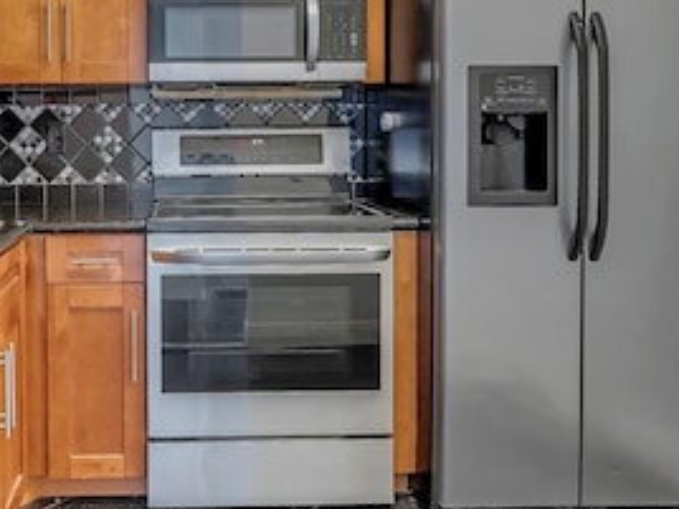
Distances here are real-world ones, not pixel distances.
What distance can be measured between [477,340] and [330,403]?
489 mm

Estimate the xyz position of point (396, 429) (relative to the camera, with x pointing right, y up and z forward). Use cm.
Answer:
(16, -54, 258)

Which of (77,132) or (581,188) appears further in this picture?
(77,132)

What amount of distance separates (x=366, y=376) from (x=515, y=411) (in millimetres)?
439

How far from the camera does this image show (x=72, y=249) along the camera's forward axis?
228 centimetres

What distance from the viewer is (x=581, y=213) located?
2.35 metres

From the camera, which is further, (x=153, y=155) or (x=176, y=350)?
(x=153, y=155)

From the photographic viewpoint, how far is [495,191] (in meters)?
2.34

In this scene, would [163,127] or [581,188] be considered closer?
[581,188]

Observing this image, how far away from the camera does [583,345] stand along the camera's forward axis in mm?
2441

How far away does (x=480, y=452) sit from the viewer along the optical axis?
2450mm

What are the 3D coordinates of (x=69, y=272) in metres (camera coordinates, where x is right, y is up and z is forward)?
(-0.85, -0.06, 2.29)

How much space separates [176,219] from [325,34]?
2.74 feet

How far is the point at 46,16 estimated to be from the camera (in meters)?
2.48

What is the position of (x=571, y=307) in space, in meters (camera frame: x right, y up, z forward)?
(0.66, -0.14, 2.42)

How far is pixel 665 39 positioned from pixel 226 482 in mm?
1867

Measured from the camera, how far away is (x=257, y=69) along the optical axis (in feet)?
8.32

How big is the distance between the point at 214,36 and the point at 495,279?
119 cm

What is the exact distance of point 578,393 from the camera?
246cm

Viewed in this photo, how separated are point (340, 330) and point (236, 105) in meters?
1.01

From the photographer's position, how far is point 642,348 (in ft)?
8.11
